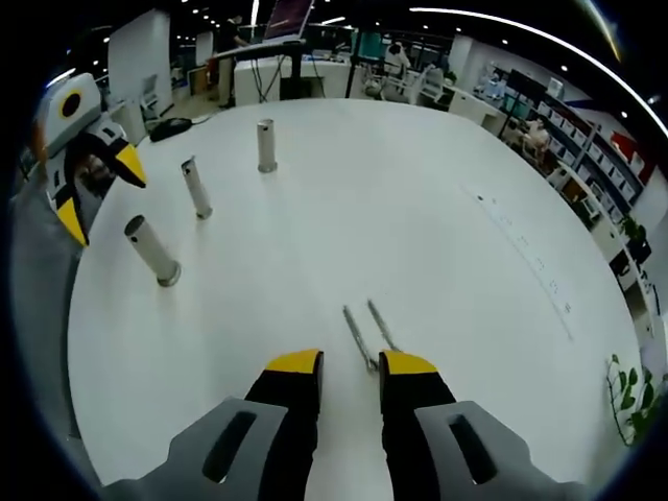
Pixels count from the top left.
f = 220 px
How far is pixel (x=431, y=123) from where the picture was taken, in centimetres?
The depth is 49.7 cm.
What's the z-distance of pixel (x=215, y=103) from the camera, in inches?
105.1 in, roughly.
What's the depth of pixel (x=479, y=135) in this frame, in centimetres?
Depth: 57.3 cm.
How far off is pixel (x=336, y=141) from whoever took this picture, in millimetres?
Pixel (x=336, y=141) sits about 320 mm away.
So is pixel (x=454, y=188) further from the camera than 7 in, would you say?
yes
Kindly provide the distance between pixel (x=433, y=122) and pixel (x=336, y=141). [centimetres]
They're about 37.9 cm apart.
